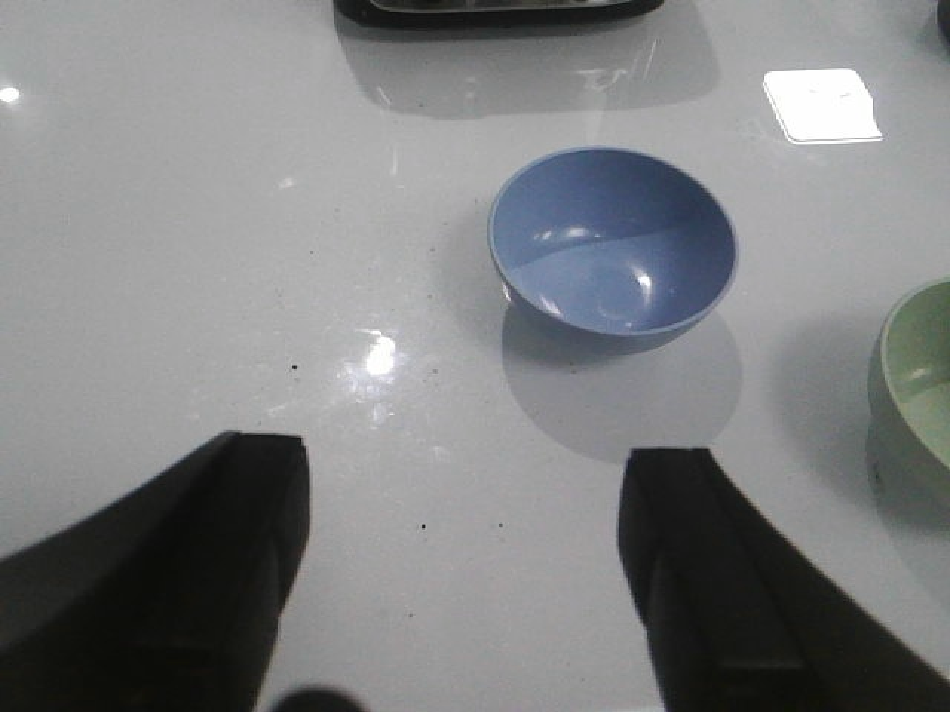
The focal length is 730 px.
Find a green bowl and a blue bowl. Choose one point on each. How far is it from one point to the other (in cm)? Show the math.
Green bowl: at (909, 381), depth ≈ 39.2 cm
Blue bowl: at (609, 241), depth ≈ 45.1 cm
Difference across the image ≈ 17.0 cm
Depth difference = 45.1 - 39.2 = 5.9 cm
Straight-line distance = √(difference across the image² + depth difference²) = √(17.0² + 5.9²) = 18.0 cm
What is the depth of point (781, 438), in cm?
38.5
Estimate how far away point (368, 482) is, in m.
0.367
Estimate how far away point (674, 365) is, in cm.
41.1
